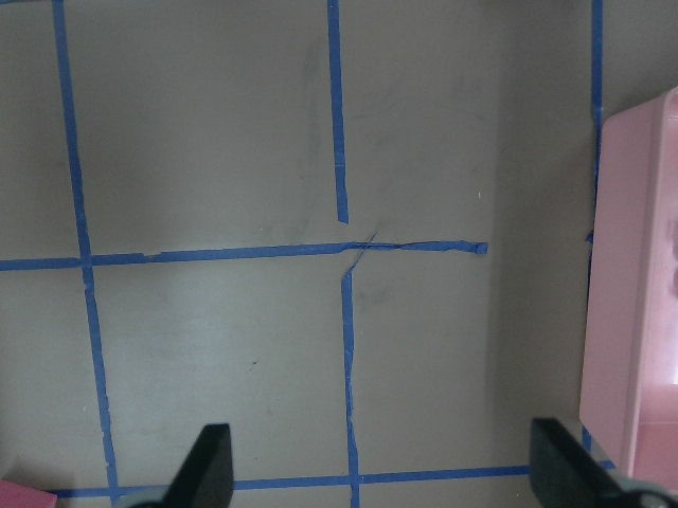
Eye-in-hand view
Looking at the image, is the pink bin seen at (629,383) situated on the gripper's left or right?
right

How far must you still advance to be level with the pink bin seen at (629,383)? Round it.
~23 centimeters

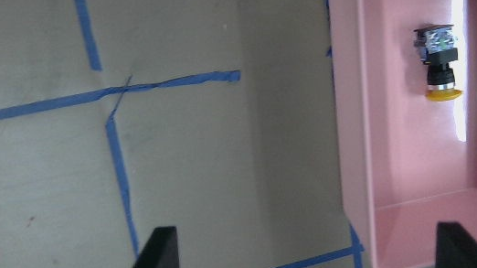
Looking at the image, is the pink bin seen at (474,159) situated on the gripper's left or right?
right

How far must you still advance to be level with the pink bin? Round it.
~34 centimeters

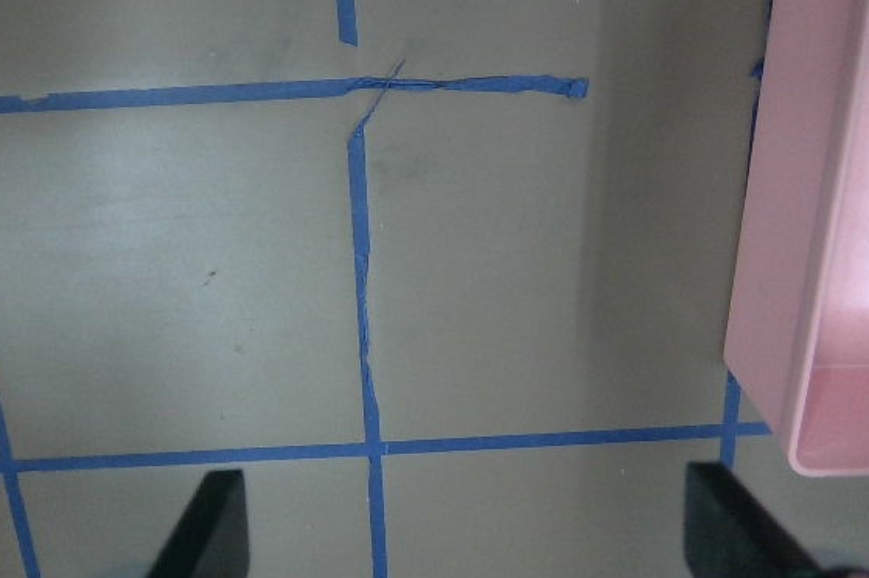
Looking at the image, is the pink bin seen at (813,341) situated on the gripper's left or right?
right

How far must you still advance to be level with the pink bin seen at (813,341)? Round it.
~19 centimeters

